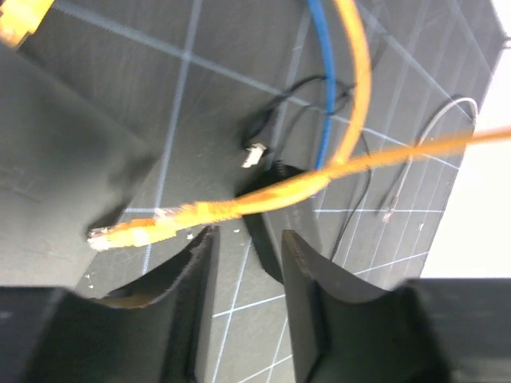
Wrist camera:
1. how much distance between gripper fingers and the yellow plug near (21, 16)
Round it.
14 cm
